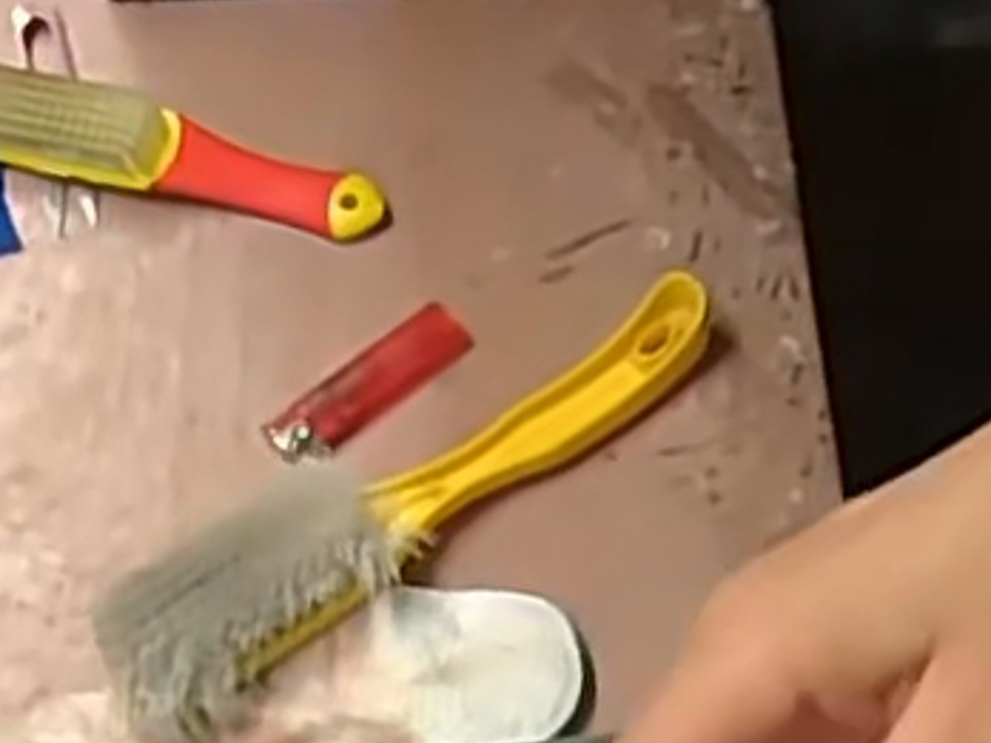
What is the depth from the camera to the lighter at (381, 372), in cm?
62.7
